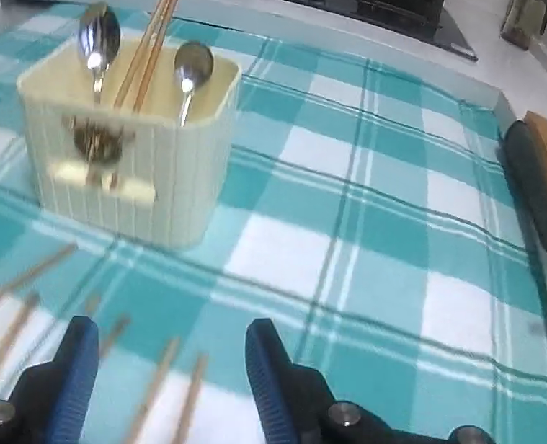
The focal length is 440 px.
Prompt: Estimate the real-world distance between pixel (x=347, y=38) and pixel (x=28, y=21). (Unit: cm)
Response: 57.3 centimetres.

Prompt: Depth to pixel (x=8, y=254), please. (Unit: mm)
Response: 318 millimetres.

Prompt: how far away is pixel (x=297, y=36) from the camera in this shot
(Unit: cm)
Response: 71.4 centimetres.

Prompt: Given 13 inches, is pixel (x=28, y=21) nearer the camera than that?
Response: No.

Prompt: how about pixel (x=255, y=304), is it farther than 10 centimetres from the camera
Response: Yes.

